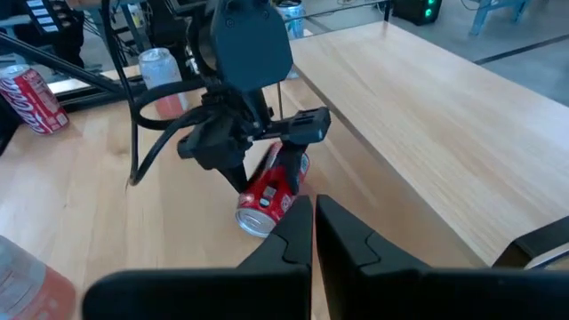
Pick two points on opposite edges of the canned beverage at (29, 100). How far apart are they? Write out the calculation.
Real size ≈ 7.0 cm
Edge pixels: (16, 111), (48, 86)
Size in pixels = √((48 - 16)² + (111 - 86)²) = 41 px
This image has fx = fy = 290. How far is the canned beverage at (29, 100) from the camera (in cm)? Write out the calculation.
Distance from the camera = focal length × real size / size in pixels = 290 × 7.0 / 41 = 49.5 cm
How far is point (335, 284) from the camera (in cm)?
7.9
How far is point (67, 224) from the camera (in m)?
0.399
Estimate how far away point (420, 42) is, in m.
0.408
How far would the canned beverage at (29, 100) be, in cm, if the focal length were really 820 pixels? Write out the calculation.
Distance from the camera = focal length × real size / size in pixels = 820 × 7.0 / 41 = 140.0 cm
